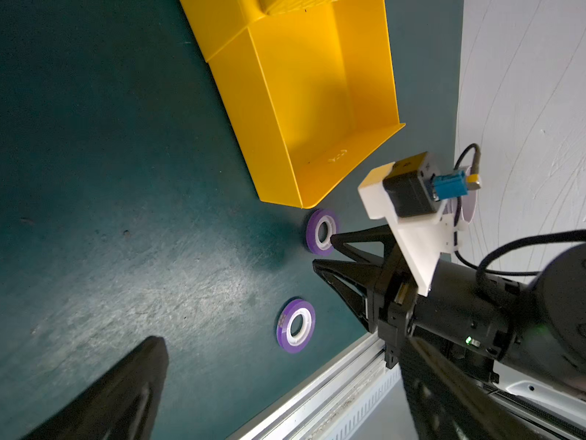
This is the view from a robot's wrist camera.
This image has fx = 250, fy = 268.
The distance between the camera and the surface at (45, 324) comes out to 13.8 centimetres.
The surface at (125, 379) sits 7.4 centimetres from the camera.
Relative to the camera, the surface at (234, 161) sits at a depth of 21.0 centimetres.
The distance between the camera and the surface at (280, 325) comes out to 26.2 centimetres.
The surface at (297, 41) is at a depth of 23.8 centimetres.
